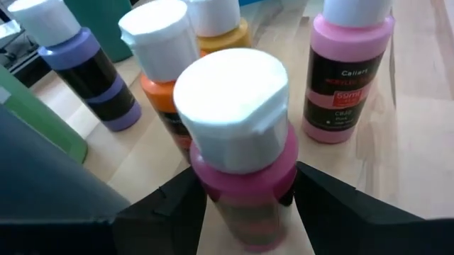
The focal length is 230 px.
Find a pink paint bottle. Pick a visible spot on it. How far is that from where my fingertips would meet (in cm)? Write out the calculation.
Where the fingertips would meet: pixel (250, 169), depth ≈ 11.0 cm
Pink paint bottle: pixel (353, 25), depth ≈ 9.2 cm
Forward = object depth − fingertip depth = 9.2 − 11.0 = -1.8 cm
Right of the fingertips ≈ 4.0 cm
Down from the fingertips ≈ -6.1 cm
Total distance = √(forward² + right² + down²) = √((-1.8)² + 4.0² + (-6.1)²) = 7.5 cm
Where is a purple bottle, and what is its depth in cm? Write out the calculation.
Location: (69, 50)
Edges: (59, 75), (97, 42)
Size in the image = √((97 − 59)² + (75 − 42)²) = 50 px
Physical size ≈ 3.2 cm
Distance from the camera = focal length × physical size / size in the image = 230 × 3.2 / 50 = 14.7 cm
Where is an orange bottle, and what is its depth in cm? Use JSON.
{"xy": [158, 35], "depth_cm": 7.8}
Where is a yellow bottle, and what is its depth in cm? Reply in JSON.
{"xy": [221, 27], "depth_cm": 10.6}
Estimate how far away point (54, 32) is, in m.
0.130
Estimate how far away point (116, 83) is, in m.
0.170
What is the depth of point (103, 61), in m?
0.157
